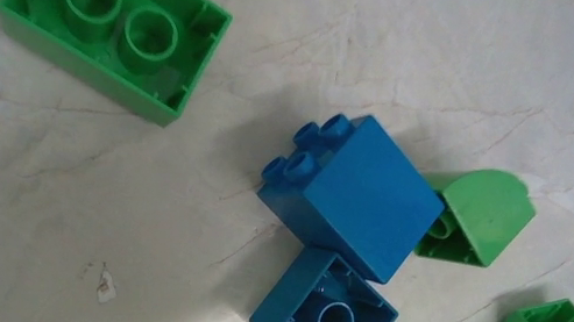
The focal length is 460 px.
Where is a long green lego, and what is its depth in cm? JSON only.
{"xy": [489, 208], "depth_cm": 14.5}
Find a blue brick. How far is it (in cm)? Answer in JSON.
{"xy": [349, 193], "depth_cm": 12.6}
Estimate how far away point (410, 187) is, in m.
0.133
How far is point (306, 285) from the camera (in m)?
0.135
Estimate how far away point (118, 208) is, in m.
0.135
